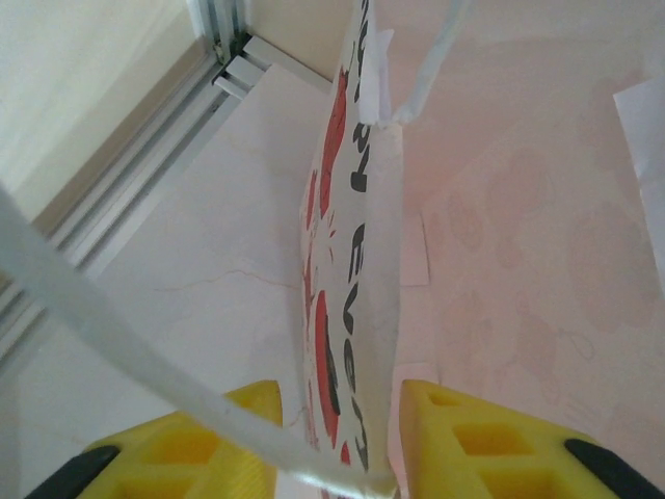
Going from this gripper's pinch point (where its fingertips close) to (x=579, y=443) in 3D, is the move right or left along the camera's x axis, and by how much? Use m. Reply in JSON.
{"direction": "right", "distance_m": 0.037}

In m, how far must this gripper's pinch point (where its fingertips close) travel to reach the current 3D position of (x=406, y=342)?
0.261

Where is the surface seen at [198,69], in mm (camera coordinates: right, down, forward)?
(-132, -176, 398)

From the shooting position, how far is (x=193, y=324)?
32.3 cm

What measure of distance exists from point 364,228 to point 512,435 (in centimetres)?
4.8

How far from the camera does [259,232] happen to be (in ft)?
1.141

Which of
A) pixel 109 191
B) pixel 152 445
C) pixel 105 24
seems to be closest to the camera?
pixel 152 445

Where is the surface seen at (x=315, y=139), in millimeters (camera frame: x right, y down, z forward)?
(-16, -100, 374)

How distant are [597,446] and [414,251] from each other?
0.305 m

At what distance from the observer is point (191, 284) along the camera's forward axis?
33.0 cm

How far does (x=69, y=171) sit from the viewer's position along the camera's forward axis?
347 mm

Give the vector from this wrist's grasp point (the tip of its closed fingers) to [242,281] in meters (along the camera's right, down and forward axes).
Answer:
(-0.076, -0.008, 0.243)

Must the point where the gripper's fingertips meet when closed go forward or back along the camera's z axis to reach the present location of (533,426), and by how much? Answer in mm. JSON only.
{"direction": "back", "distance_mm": 26}

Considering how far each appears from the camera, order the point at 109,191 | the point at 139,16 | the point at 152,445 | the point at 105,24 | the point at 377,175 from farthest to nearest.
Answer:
the point at 109,191 > the point at 139,16 > the point at 105,24 > the point at 377,175 > the point at 152,445

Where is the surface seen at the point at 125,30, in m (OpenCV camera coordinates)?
(-0.160, -0.167, 0.310)

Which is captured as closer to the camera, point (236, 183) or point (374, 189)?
point (374, 189)

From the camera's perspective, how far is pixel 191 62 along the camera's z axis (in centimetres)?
39.9

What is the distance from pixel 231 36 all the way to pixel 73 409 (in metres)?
0.355

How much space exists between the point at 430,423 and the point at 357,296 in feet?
0.103

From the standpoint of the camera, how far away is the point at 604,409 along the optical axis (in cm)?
18.9

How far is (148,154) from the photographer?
0.365 m

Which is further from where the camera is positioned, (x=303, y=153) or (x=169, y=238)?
(x=303, y=153)

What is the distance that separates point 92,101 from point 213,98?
0.332 feet

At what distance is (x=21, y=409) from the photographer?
0.961 ft

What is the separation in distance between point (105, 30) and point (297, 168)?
0.175m

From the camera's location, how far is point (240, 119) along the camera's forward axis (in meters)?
0.370
